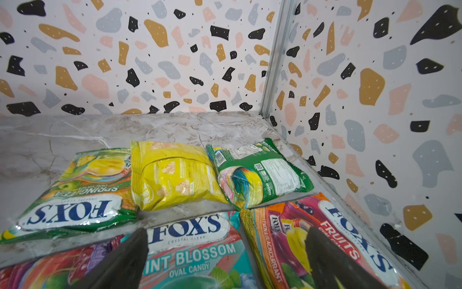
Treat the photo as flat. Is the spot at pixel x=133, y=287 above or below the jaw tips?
Below.
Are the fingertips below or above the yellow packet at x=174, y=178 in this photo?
Below.
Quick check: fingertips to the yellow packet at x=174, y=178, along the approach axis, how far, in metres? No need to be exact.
Approx. 0.11 metres.
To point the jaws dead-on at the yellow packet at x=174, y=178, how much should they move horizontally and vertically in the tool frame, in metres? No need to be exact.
0.07 metres left, 0.05 metres down.
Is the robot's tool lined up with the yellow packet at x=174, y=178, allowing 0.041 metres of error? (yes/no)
no
